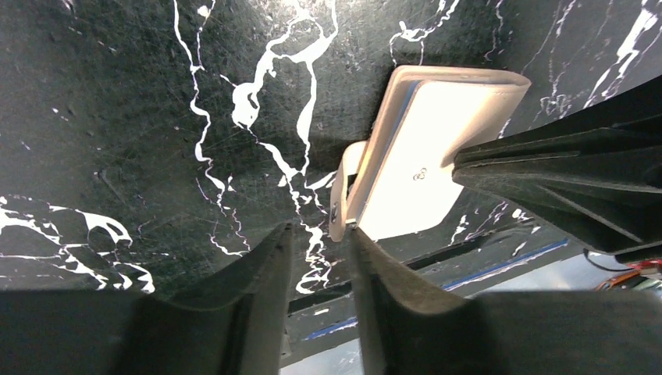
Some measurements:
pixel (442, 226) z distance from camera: 276 mm
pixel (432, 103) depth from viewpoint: 145 mm
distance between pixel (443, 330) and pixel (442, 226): 252 mm
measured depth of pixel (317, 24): 123 mm
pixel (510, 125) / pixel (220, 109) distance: 174 mm
